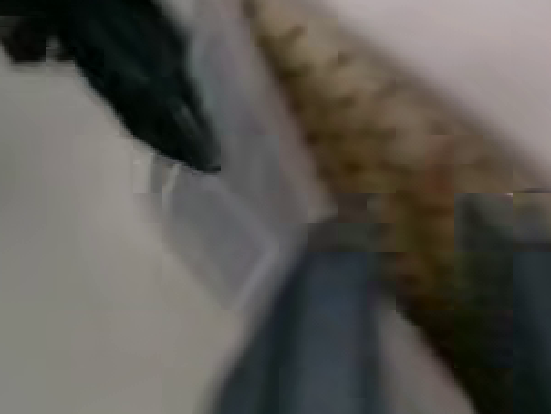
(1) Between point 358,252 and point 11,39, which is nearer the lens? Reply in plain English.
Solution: I'd say point 358,252.
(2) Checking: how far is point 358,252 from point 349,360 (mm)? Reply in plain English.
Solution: The distance is about 16 mm.
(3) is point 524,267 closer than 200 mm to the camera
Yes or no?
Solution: Yes.
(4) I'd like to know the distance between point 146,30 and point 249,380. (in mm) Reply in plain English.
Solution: Roughly 158 mm.
